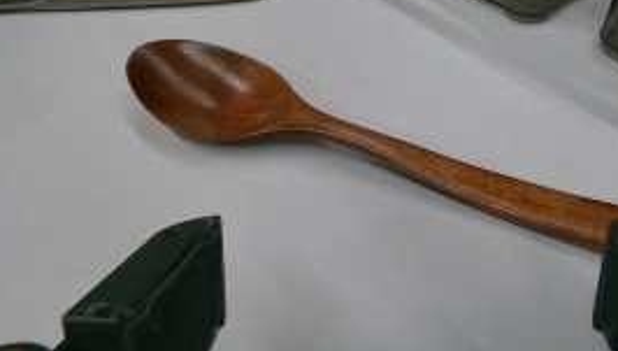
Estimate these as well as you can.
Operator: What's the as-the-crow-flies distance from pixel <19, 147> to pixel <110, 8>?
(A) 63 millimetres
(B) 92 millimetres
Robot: B
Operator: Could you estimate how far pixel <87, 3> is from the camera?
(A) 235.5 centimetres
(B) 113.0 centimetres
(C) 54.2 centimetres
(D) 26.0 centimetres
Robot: D
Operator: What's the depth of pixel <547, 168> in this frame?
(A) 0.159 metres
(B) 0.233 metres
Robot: A
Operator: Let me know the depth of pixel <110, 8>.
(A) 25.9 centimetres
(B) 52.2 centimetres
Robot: A
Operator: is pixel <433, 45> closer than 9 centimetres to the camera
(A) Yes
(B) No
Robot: B
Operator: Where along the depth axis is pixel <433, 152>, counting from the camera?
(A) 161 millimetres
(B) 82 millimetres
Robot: A
